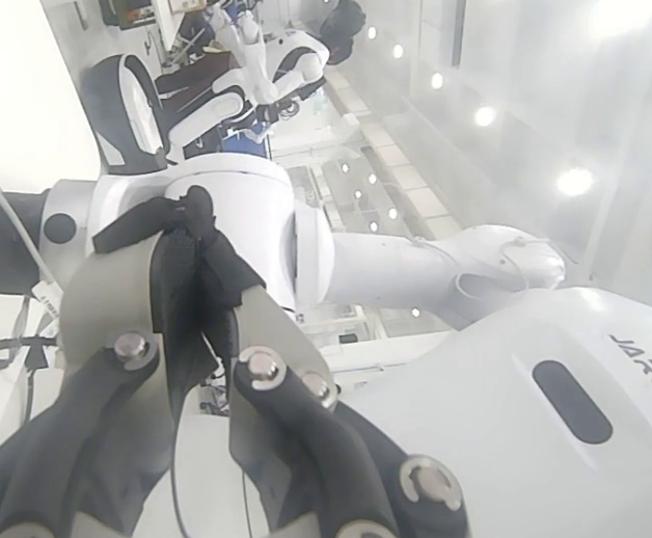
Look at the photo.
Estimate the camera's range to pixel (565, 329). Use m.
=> 0.444 m
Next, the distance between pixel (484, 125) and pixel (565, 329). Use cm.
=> 554.6 cm
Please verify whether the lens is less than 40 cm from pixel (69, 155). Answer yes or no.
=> no
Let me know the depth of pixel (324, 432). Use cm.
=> 8.2 cm
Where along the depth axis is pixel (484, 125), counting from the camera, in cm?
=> 555.4 cm
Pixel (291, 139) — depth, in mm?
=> 6032 mm
